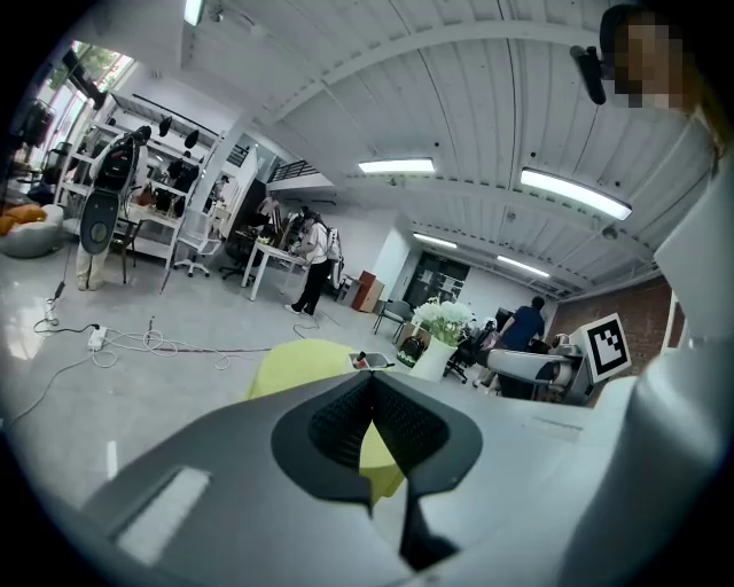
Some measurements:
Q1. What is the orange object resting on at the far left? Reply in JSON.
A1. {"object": "grey beanbag"}

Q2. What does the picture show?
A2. A fisheye view past a gripper's dark jaws into a bright workshop-like room with people, desks, shelves, cables on the floor and a vase of white flowers.

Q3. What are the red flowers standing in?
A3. A white vase, but the flowers are white.

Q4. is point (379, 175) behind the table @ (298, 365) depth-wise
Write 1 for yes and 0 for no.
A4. 1

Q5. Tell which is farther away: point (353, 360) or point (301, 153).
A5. Point (301, 153)

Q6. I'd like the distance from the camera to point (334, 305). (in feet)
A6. 12.4 ft

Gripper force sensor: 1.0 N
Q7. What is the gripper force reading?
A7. The gripper force sensor reads 1.0 N.

